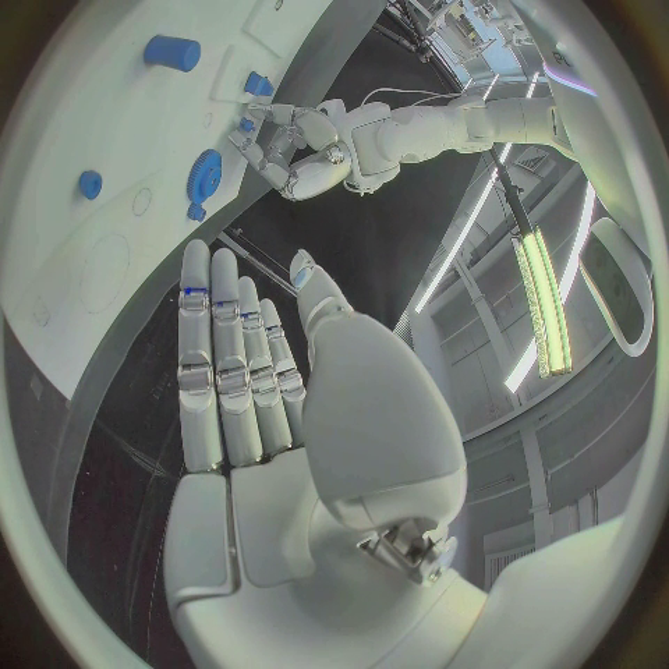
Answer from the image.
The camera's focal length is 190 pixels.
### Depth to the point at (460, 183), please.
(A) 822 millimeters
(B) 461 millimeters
(A)

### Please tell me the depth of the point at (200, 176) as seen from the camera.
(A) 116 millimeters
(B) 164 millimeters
(B)

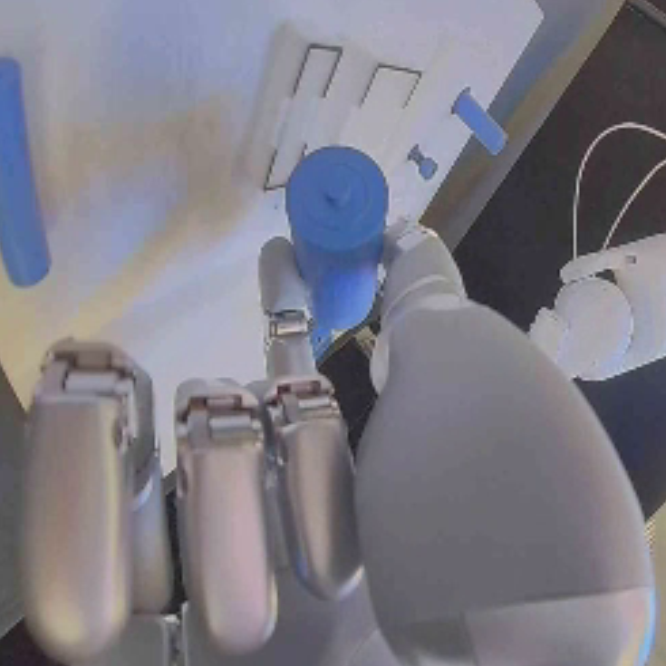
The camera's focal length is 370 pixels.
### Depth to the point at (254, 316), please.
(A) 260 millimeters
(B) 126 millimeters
(A)

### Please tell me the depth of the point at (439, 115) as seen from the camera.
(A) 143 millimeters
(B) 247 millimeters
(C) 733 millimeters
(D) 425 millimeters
(B)

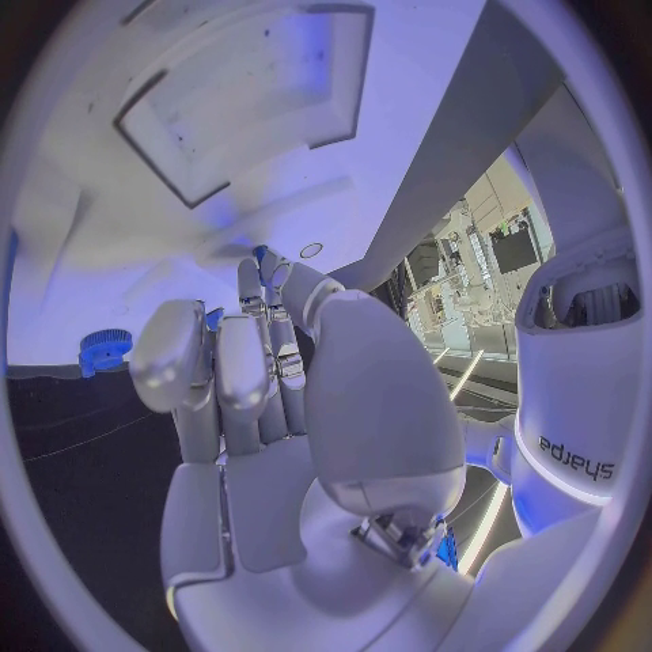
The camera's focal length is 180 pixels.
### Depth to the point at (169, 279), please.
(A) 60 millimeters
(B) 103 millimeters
(B)

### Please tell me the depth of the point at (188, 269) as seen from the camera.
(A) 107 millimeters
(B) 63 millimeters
(A)

